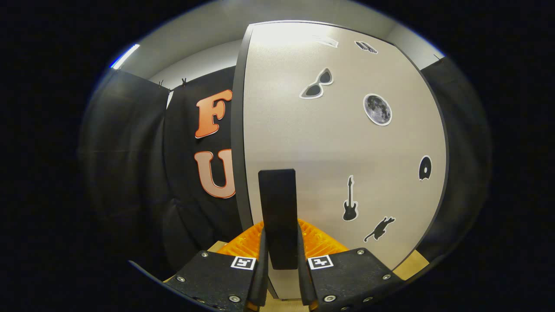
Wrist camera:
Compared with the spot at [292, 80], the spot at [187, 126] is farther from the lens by 58.7 cm.
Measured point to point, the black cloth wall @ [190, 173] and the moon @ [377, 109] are 91.5 cm apart.
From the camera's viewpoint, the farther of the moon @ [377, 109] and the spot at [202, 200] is the spot at [202, 200].
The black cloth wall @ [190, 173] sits 73.9 cm from the camera.
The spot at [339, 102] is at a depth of 13.5 cm.
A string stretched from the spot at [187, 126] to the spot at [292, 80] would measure 85.8 cm.
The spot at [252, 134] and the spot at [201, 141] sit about 71.3 cm from each other.
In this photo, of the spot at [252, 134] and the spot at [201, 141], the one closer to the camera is the spot at [252, 134].
